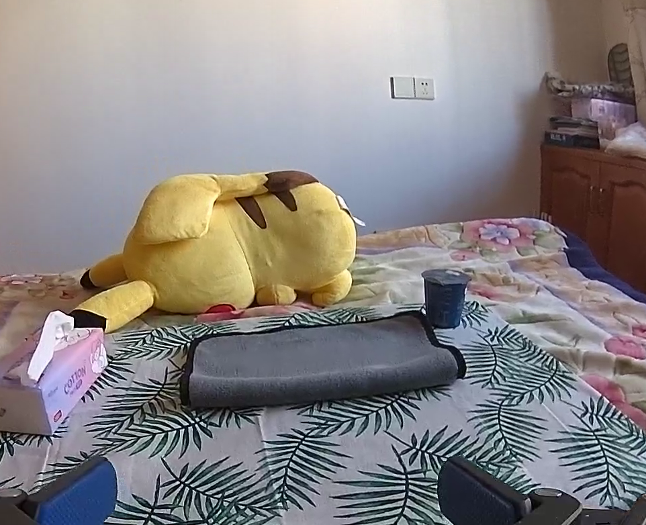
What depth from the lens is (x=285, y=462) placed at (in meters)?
0.381

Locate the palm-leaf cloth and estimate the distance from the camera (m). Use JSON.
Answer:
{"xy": [277, 471], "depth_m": 0.371}

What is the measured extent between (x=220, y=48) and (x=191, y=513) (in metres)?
1.637

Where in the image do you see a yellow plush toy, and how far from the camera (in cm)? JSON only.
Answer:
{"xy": [242, 249], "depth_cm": 78.3}

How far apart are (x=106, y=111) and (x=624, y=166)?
1780 millimetres

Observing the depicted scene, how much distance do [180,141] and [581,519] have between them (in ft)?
5.786

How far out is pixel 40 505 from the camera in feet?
0.279

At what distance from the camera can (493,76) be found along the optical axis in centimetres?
183.5

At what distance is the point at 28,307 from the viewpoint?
779 millimetres

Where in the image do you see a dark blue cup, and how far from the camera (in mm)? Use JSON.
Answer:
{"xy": [443, 298], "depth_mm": 644}

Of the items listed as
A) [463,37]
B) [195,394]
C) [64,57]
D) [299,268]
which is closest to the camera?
[195,394]

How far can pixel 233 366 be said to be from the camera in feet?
1.735

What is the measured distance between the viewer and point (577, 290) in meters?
0.853

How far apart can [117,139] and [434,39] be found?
122.5 cm

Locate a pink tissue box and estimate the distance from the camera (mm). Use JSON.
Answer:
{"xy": [43, 380], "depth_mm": 408}

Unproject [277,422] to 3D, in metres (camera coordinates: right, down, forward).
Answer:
(-0.041, 0.145, 0.439)

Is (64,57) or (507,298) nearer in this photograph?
(507,298)

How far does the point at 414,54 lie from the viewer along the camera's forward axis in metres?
1.765

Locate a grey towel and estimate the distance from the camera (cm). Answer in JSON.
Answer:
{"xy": [319, 366], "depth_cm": 51.7}

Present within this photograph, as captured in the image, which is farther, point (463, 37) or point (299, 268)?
point (463, 37)

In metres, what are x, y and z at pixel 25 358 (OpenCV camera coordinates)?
(-0.304, 0.089, 0.440)

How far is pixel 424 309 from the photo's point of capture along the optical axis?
2.207ft
